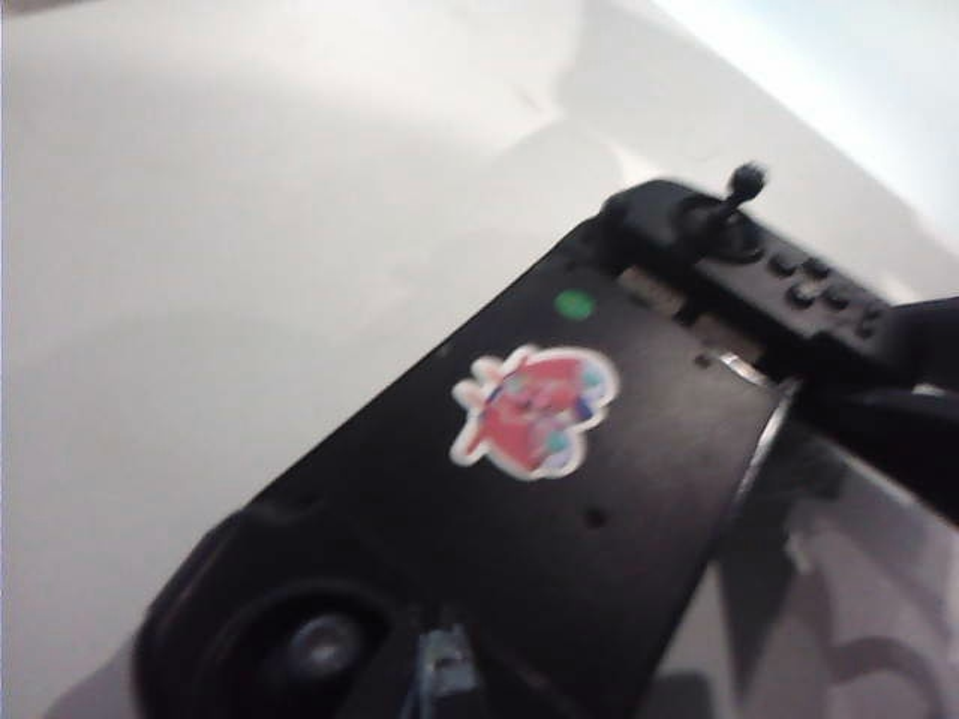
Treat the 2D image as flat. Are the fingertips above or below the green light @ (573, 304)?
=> below
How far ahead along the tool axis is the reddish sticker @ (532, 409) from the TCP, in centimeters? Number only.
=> 7
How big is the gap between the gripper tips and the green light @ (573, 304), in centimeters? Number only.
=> 11
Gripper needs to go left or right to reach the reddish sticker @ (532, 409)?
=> right
